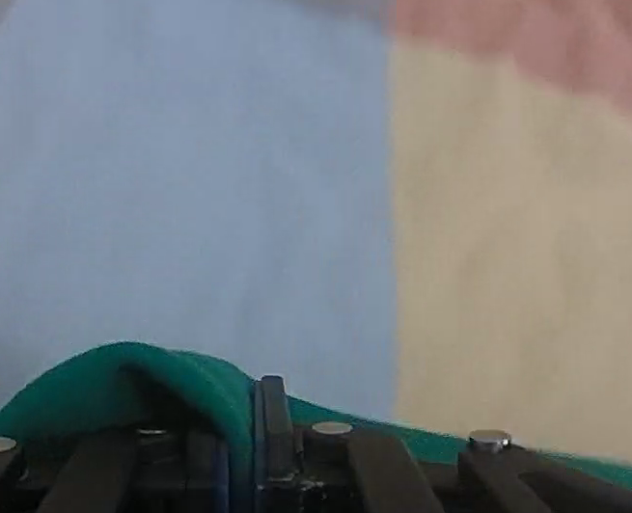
Operator: How much distance separates the camera from the spot at (608, 232)? Answer in a sentence.
Robot: It's roughly 0.300 meters from the lens.
Operator: What's the range from the camera to the spot at (370, 379)? Tell me briefly.
Robot: 0.214 meters.
Operator: The spot at (291, 331) and the spot at (408, 202): which of them is farther from the lens? Answer in a sentence.
Robot: The spot at (408, 202), it's more distant.
Operator: Which one is less deep in the scene, the spot at (266, 339) or the spot at (479, 199)? Tell me briefly.
Robot: the spot at (266, 339)
Operator: Would you say the spot at (69, 105) sits under 0.1 meters away from the camera? Reply YES or NO.
Robot: NO.
Operator: Based on this photo, what's the distance between the spot at (408, 202) and the spot at (370, 379)? Tell me briefly.
Robot: Around 0.082 meters.
